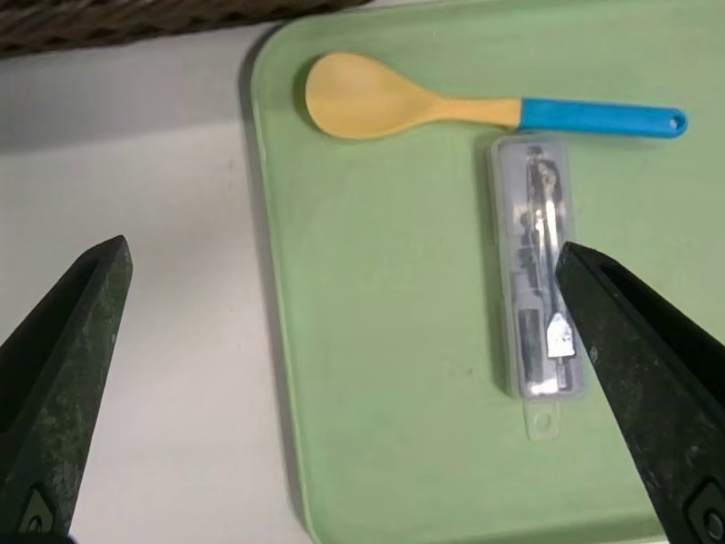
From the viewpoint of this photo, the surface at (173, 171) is 27.5 centimeters away.
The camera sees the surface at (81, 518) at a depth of 26.0 centimeters.
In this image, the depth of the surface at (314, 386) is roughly 27.5 centimeters.
